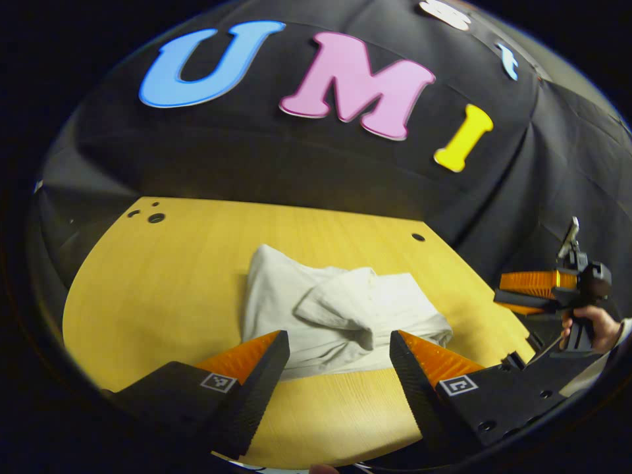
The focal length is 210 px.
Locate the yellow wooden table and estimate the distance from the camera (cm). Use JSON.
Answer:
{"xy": [173, 283], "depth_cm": 32.7}

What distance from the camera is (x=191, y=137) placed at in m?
0.421

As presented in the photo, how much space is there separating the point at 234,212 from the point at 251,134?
27.0 centimetres

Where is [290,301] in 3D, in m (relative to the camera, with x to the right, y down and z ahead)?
(-0.038, 0.103, 0.284)

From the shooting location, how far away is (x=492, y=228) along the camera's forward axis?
2.259 ft

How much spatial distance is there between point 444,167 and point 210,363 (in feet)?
2.571

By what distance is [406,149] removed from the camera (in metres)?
0.528

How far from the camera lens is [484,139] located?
478 millimetres

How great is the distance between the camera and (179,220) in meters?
0.510

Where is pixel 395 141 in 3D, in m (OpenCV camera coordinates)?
(0.217, -0.312, 0.509)

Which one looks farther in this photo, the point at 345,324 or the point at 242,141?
the point at 242,141

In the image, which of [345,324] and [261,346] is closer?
[261,346]

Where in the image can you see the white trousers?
(344, 296)

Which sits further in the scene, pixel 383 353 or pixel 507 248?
pixel 507 248

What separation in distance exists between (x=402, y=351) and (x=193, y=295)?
0.352 meters

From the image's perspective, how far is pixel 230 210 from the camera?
24.40 inches

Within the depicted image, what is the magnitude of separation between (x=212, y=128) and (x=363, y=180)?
0.467m

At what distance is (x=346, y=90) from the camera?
1.263 ft

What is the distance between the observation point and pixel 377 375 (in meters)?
0.250
